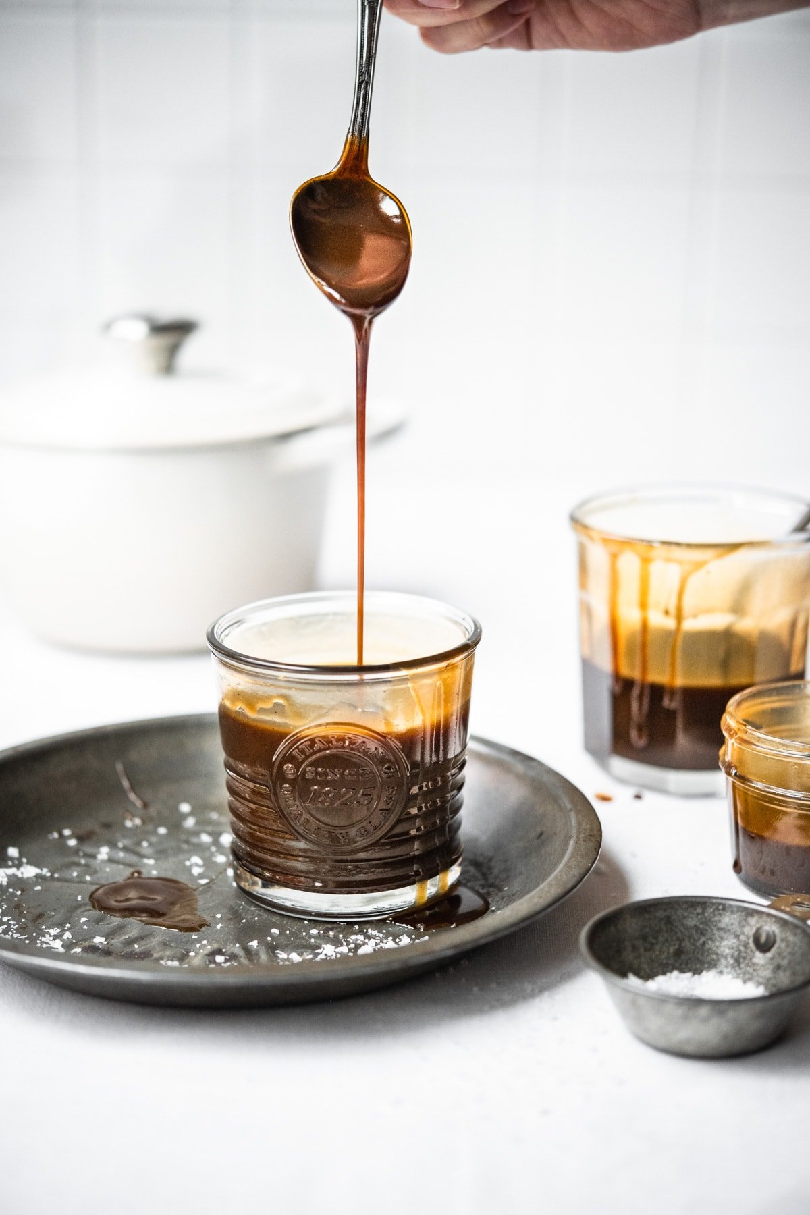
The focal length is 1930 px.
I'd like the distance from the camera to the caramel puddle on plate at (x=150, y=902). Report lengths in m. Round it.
0.61m.
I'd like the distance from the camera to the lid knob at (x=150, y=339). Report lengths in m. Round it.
0.84m.
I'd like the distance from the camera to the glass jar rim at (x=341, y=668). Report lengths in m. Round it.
0.58m.
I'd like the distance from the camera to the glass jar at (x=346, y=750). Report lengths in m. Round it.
0.59m.
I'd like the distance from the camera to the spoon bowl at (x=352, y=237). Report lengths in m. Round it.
0.65m.
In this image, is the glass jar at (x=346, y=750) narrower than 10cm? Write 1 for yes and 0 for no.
1
